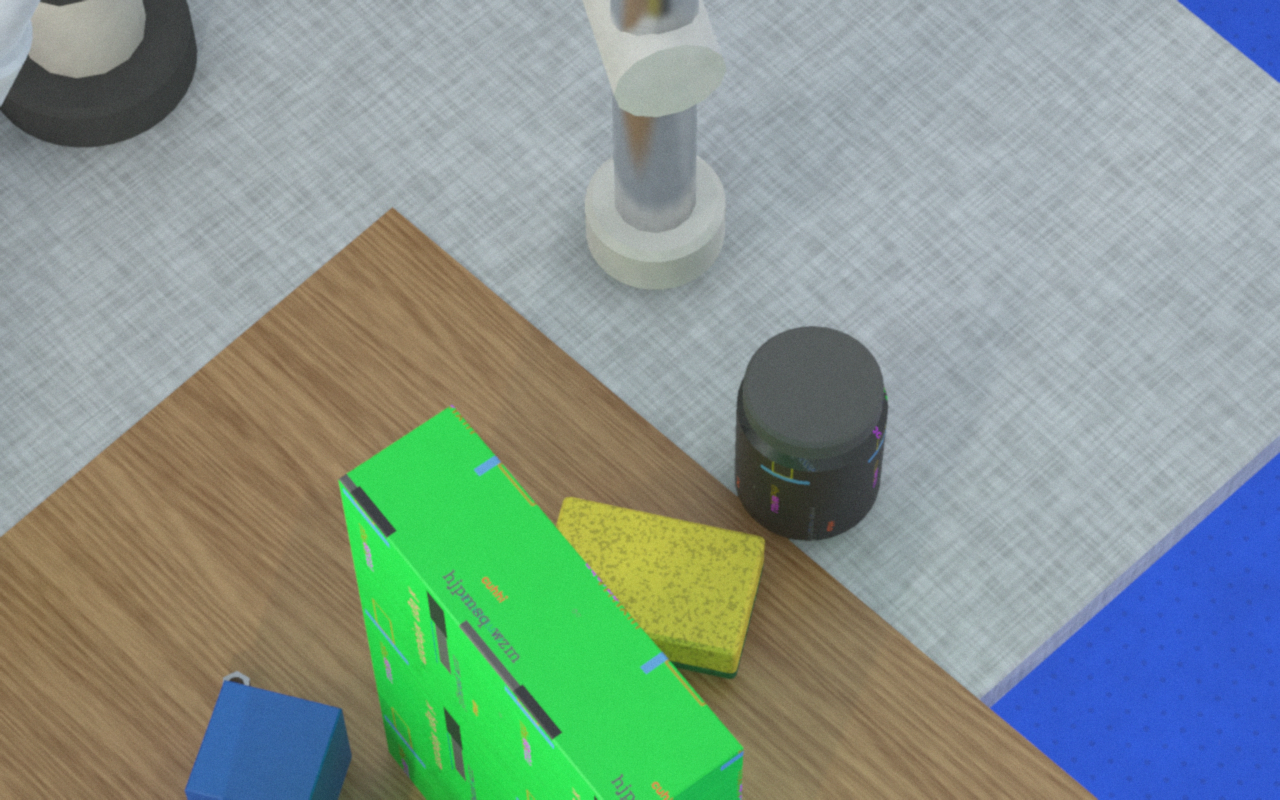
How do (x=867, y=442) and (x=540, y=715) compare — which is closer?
(x=540, y=715)

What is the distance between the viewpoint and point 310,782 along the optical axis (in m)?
1.550

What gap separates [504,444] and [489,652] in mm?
374

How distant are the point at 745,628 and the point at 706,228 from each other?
0.723 feet

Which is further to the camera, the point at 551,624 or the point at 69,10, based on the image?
the point at 69,10

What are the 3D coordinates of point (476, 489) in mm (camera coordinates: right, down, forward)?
(-67, 37, 1375)

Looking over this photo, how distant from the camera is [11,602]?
1662 millimetres

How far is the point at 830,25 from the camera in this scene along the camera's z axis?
1.832m

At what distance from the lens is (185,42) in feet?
5.875

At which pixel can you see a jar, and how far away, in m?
(810,433), 1.593 m

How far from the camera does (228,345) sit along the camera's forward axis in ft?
5.688

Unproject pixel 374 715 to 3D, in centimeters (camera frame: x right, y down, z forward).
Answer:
(-12.9, 15.3, 163.0)

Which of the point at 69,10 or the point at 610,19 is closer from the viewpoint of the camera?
the point at 610,19

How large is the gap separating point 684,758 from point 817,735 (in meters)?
0.316

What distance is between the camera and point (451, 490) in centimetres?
137.4

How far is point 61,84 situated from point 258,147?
0.109 metres

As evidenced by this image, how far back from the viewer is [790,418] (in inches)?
62.86

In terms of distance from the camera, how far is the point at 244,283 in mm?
1753
